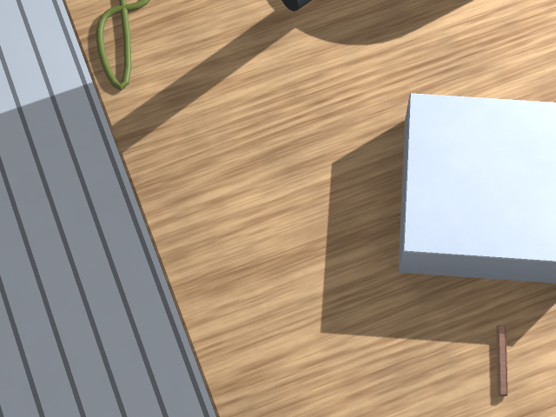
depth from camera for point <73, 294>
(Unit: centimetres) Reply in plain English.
The picture puts point <73, 294> at a depth of 186.8 centimetres.
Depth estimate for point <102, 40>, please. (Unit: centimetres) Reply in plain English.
From the viewpoint of this photo, point <102, 40> is 112.3 centimetres away.
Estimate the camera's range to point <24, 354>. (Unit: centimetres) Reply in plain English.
The camera sees point <24, 354> at a depth of 183.4 centimetres.
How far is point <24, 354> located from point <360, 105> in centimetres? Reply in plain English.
Taking depth into account, point <24, 354> and point <360, 105> are 91.2 centimetres apart.
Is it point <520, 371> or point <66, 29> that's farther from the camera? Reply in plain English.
Of the two, point <520, 371> and point <66, 29>, the farther is point <66, 29>.
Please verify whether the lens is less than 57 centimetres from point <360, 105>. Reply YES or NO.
NO.
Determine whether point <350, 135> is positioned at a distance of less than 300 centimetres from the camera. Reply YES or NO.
YES.
